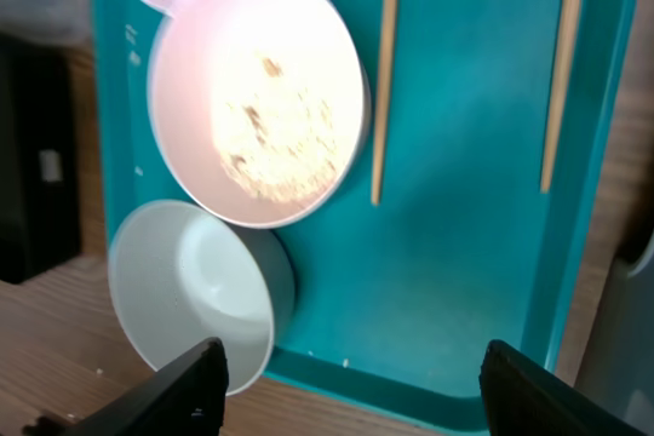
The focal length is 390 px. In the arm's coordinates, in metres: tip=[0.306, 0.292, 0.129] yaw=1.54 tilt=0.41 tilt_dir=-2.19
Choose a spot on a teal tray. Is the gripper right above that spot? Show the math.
Teal tray: pixel (437, 271)
Spot straight below the gripper: (434, 235)
Gap right in the image ≈ 0.003 m
Gap up in the image ≈ -0.020 m
Image right, in the arm's axes = (cos(yaw), sin(yaw)) = (cos(1.54), sin(1.54)) = (0.031, 1.000)
Image up, in the arm's axes = (-sin(yaw), cos(yaw)) = (-1.000, 0.031)
Move = gap right * image right + gap up * image up = 0.003 * (0.031, 1.000) + (-0.020) * (-1.000, 0.031) = (0.020, 0.002) m
New position = tip + move = (0.306, 0.292) + (0.020, 0.002) = (0.326, 0.294) m
Distance to move = sqrt(0.020^2 + 0.002^2) = 0.02010 m
Lined up (within 0.02 m)? 0.02010 >= 0.02, so no
